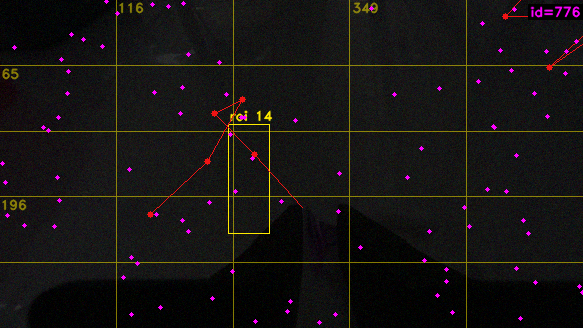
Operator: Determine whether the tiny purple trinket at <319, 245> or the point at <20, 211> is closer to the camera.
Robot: tiny purple trinket at <319, 245>
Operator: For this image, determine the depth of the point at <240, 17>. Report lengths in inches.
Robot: 10.0
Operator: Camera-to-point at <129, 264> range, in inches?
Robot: 4.4
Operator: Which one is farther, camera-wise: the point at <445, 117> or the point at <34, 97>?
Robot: point at <34, 97>
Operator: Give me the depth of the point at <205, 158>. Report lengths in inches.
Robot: 5.7
